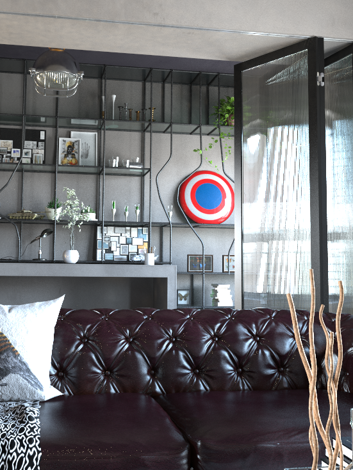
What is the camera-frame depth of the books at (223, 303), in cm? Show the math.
Edge pixels: (212, 303), (233, 303)
Physical span across the view ≈ 25.9 cm
Span in pixels = 233 - 212 = 21 px
Focal length ≈ 570 px
Depth = focal length * physical span / span in pixels = 570 * 25.9 / 21 = 703.0 cm
